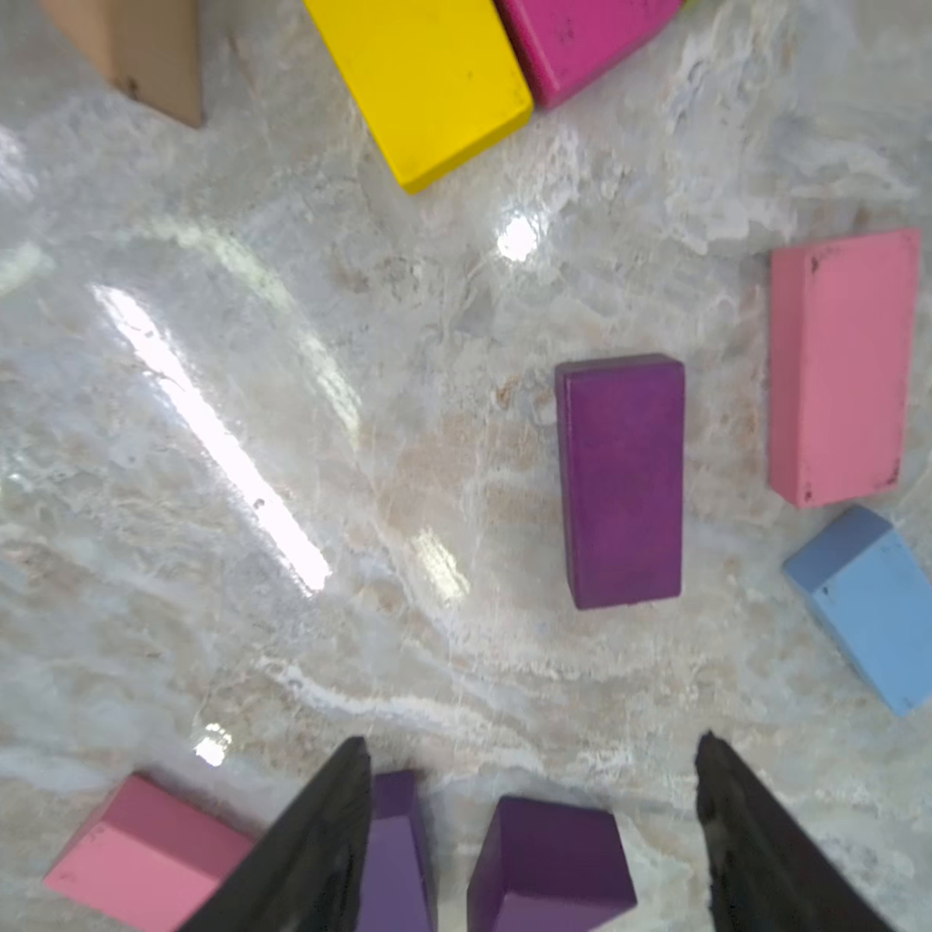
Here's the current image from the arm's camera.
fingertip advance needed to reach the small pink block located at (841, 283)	6.1 cm
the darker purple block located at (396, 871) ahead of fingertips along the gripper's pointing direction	2.8 cm
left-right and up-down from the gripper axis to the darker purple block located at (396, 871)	4.5 cm left, 8.6 cm down
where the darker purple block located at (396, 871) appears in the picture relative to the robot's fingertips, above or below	below
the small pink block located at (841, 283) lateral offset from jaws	6.7 cm right
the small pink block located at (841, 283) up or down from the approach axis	up
